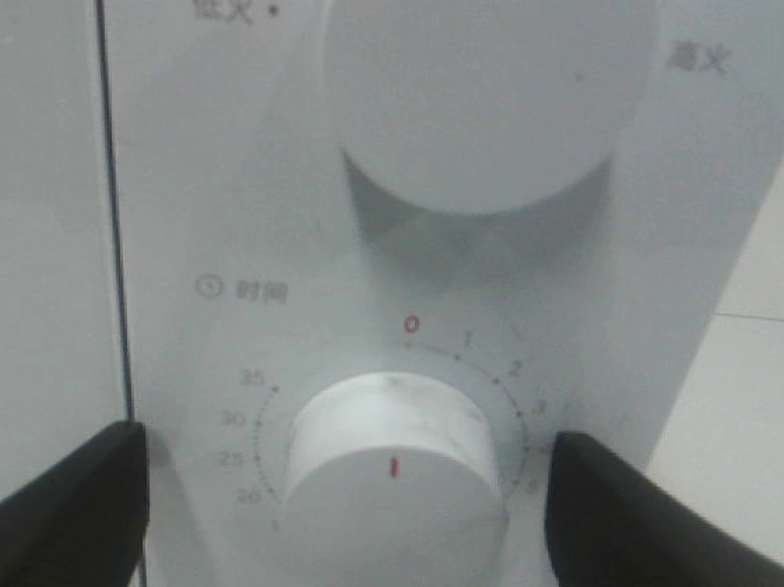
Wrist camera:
> You're trying to reach the round button @ (477, 95). Move left or right?
Right.
> Figure out if the end effector must move up or down in its own image frame to point at the round button @ (477, 95).
Up.
